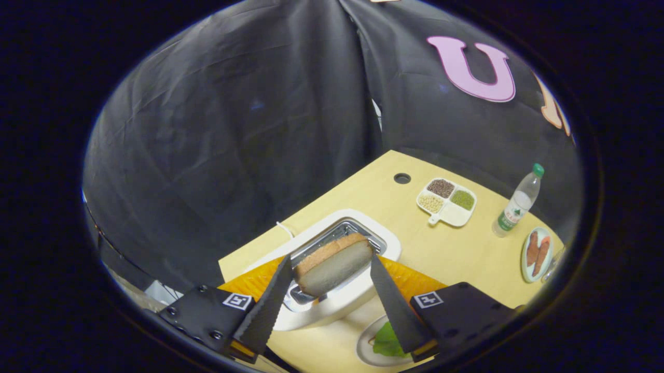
point x=307, y=287 z-depth: 0.119 m.
depth to point x=386, y=298: 0.089 m.
point x=406, y=89 distance from lens: 0.459 m.
